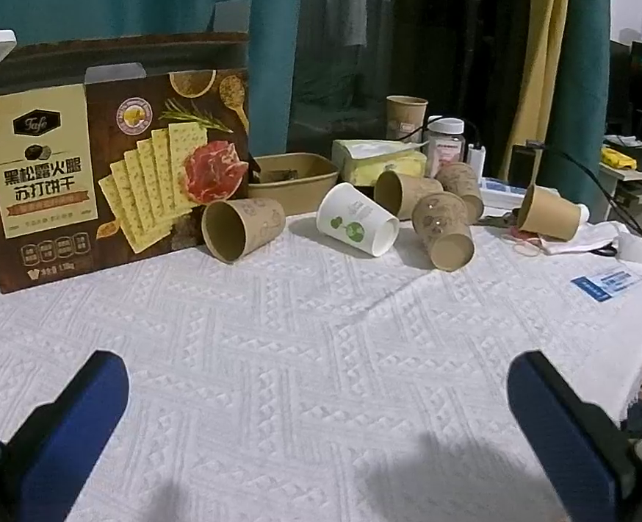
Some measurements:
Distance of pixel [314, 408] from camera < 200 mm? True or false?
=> false
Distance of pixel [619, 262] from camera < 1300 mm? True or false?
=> true
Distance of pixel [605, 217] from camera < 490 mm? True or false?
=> false
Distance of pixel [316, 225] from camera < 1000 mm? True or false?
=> true
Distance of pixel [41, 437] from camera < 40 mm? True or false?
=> false
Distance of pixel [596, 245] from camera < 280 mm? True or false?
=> false
